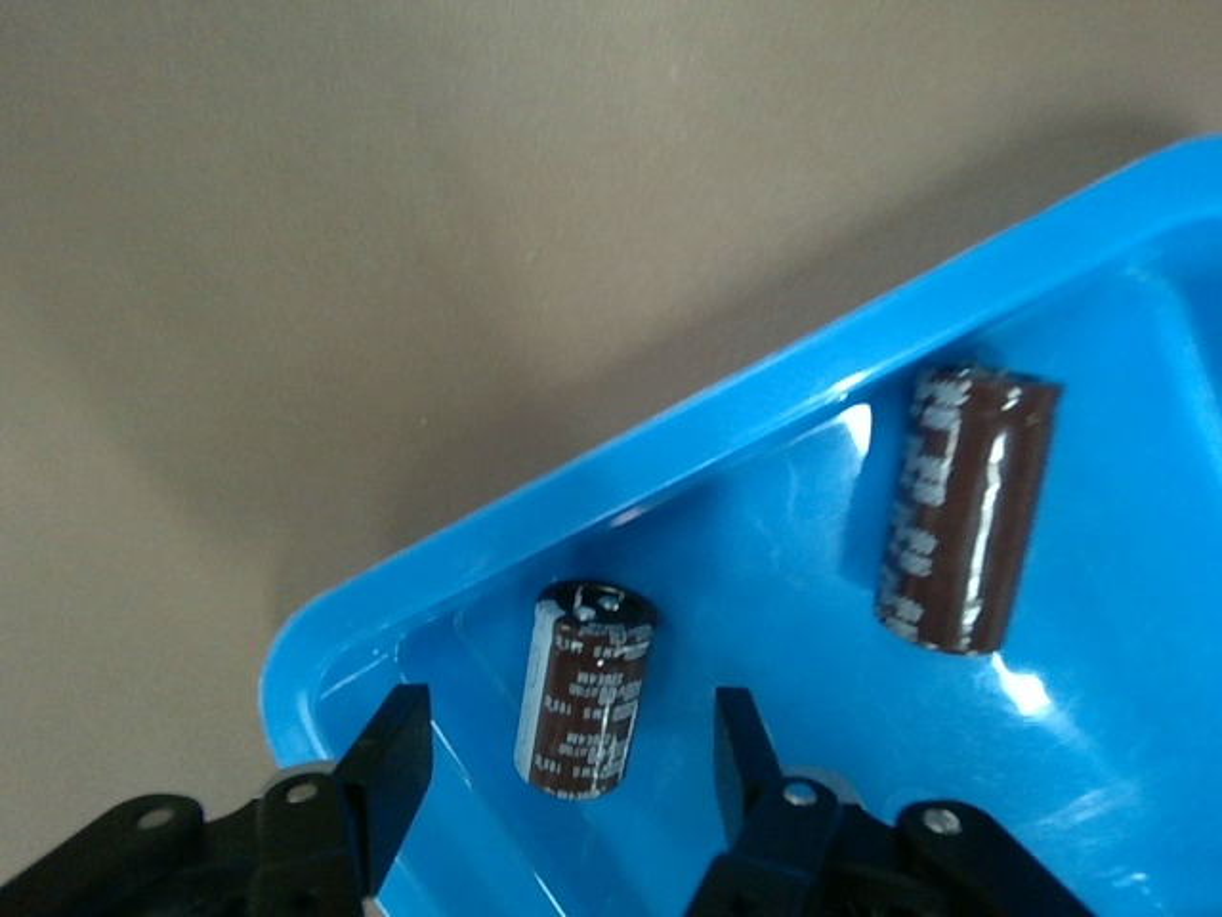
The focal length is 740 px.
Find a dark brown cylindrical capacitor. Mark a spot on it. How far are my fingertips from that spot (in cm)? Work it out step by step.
Where the fingertips would meet: pixel (570, 746), depth ≈ 16.4 cm
Dark brown cylindrical capacitor: pixel (978, 421), depth ≈ 15.2 cm
Ahead = object depth − fingertip depth = 15.2 − 16.4 = -1.2 cm
Right of the fingertips ≈ 8.5 cm
Down from the fingertips ≈ -7.2 cm
Total distance = √(ahead² + right² + down²) = √((-1.2)² + 8.5² + (-7.2)²) = 11.2 cm
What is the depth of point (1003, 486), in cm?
15.4
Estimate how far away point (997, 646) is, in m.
0.165
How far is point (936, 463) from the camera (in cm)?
15.8
